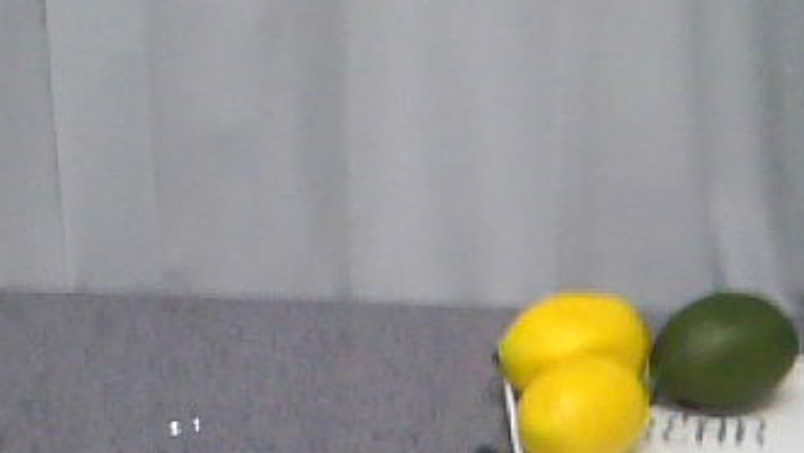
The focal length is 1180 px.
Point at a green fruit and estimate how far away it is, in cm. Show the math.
Location: (725, 352)
Edges: (652, 352), (795, 352)
Size in pixels = 795 - 652 = 143 px
Physical size ~ 7.7 cm
Distance from the camera = focal length * physical size / size in pixels = 1180 * 7.7 / 143 = 63.5 cm
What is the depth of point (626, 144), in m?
0.762
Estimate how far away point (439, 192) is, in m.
0.772
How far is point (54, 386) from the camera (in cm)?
66.8
